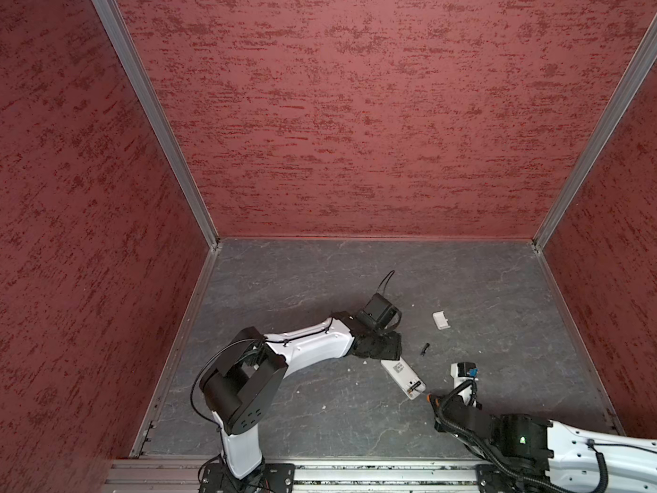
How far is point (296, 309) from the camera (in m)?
1.055
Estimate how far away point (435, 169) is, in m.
1.043
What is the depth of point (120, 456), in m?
0.800
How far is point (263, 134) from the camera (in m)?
0.953
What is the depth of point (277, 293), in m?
1.090
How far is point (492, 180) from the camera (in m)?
1.078
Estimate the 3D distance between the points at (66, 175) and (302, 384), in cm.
67.5
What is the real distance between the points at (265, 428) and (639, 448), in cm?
72.8
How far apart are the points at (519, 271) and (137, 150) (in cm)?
117.6
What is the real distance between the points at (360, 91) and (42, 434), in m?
0.965
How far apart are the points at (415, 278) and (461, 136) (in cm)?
44.9
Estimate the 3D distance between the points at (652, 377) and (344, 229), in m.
0.951
